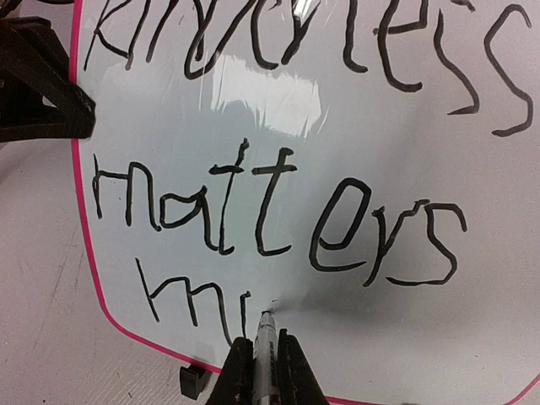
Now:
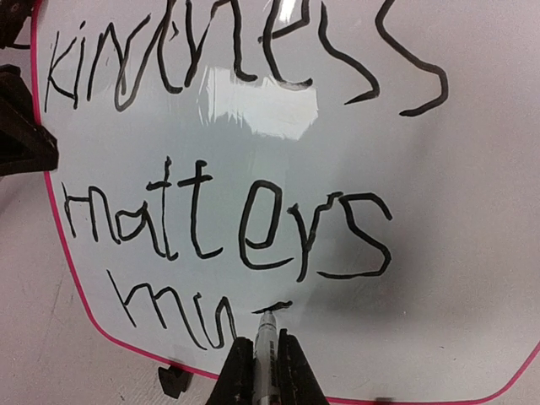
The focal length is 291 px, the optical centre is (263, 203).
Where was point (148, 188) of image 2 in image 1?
[211, 172]
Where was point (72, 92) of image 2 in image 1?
[126, 50]
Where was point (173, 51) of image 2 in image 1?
[272, 21]
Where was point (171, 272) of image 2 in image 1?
[220, 268]
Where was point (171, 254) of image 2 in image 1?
[225, 248]
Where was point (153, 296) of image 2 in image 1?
[190, 291]
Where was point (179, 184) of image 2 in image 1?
[254, 171]
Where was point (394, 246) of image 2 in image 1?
[461, 257]
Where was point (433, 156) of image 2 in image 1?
[511, 176]
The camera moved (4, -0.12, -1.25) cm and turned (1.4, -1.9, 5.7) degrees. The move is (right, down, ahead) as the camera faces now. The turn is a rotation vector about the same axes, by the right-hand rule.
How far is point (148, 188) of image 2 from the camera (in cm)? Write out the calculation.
Match in image 1: (211, 172)
Lens distortion: too large to triangulate
Depth by eye ≈ 14.4 cm
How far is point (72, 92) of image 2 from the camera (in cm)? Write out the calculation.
Match in image 1: (126, 50)
Lens distortion: too large to triangulate
Depth by eye ≈ 13.5 cm
